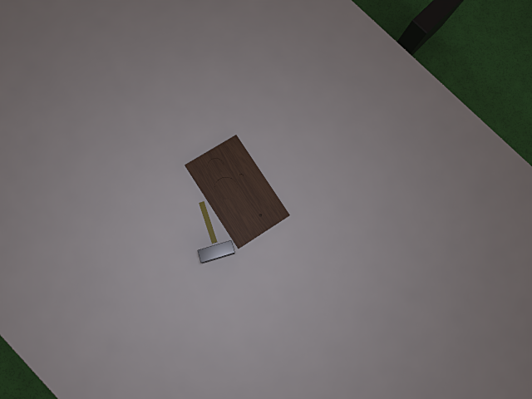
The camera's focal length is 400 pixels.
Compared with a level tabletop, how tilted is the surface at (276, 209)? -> 0°
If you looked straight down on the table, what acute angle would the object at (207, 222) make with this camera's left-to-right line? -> 71°
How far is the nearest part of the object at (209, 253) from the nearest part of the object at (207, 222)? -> 0.8 centimetres
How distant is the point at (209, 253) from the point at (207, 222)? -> 8.4 centimetres
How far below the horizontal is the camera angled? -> 78°
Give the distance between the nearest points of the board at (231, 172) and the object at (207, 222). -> 0.6 centimetres
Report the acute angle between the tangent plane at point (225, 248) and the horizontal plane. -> 0°
